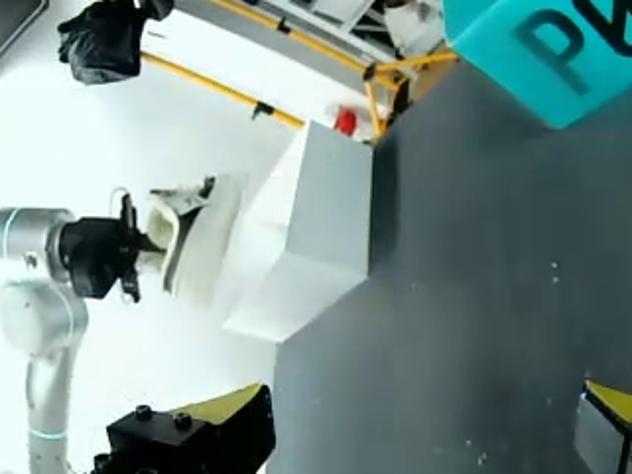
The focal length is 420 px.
Operator: What's the range from the camera to the point at column 316, row 48?
A: 2.12 metres B: 4.05 metres
Robot: A
Operator: How much distance separates the camera from the point at column 256, row 44?
A: 20.22 metres B: 9.65 metres C: 2.20 metres D: 4.60 metres
Robot: C
Operator: Not the pixel distance, the real one: how far is the point at column 256, row 44 from the point at column 605, row 417?
A: 2.45 metres B: 4.88 metres C: 9.73 metres
Robot: A
Operator: what depth is the point at column 286, row 337 at
A: 0.89 metres B: 0.30 metres C: 1.52 metres D: 0.52 metres
Robot: A
Operator: Find the depth of the point at column 237, row 380.
A: 1.72 metres B: 0.94 metres
Robot: A
Operator: Estimate the camera's range to the point at column 605, row 417.
A: 0.07 metres B: 0.18 metres C: 0.29 metres D: 0.11 metres
Robot: A
Operator: What depth does the camera see the point at column 199, row 61 at?
A: 1.16 metres B: 2.33 metres
Robot: B
Operator: What's the distance between the point at column 316, row 48 and the point at column 286, row 337?
A: 2.68 metres B: 1.75 metres
Robot: B
